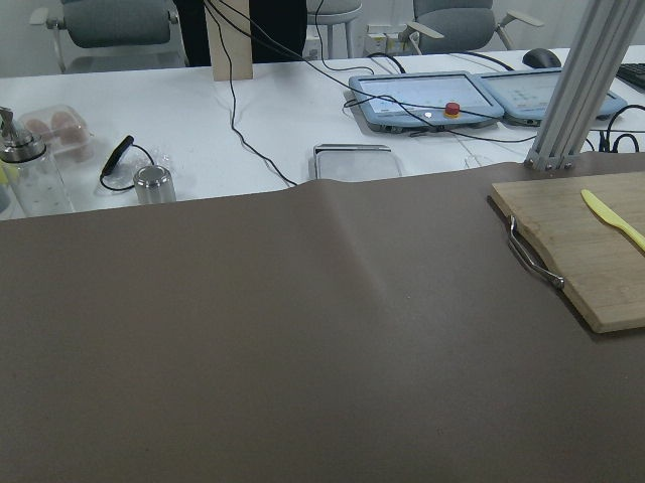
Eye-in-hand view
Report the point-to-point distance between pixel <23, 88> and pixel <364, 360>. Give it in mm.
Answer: 1047 millimetres
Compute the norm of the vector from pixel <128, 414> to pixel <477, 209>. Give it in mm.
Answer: 461 millimetres
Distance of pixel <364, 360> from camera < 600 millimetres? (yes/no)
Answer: Yes
